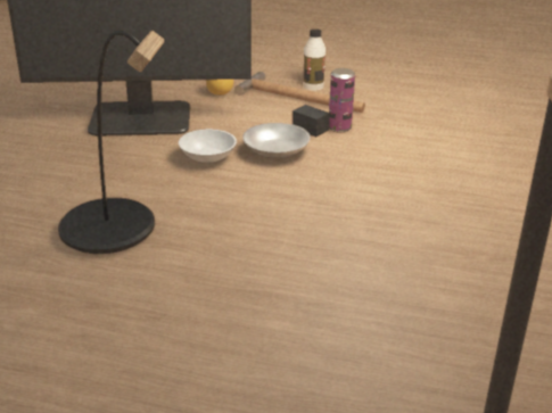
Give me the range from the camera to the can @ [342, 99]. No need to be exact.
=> 1.6 meters
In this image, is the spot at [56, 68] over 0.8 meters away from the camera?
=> Yes
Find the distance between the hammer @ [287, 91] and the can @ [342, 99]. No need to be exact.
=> 0.2 meters
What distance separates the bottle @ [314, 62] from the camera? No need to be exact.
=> 1.8 meters
